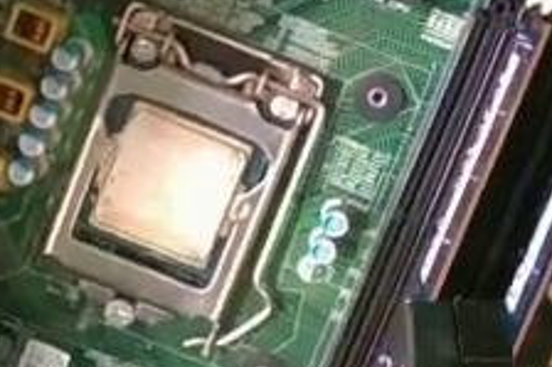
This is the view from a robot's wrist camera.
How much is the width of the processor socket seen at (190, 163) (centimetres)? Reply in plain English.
From the image, the width of the processor socket seen at (190, 163) is estimated at 5.0 cm.
